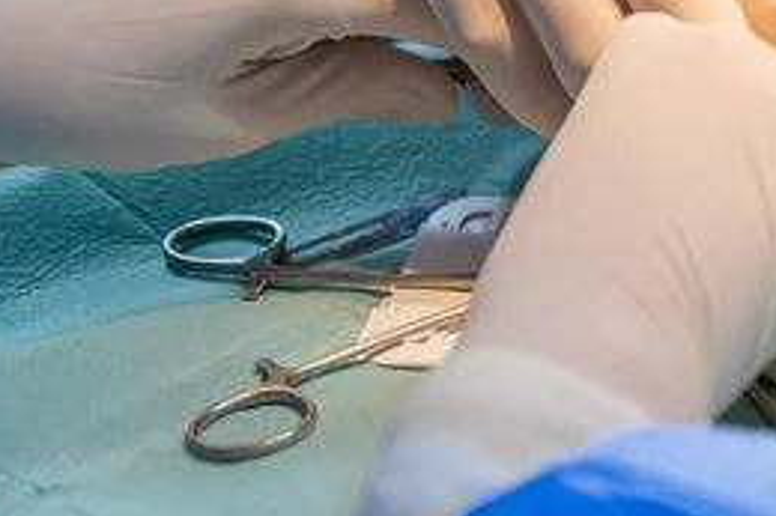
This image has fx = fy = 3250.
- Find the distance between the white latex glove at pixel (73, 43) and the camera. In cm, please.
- About 97.5 cm
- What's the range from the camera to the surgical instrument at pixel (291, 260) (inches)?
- About 37.8 in
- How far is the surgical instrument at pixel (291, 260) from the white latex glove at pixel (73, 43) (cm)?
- About 9.3 cm
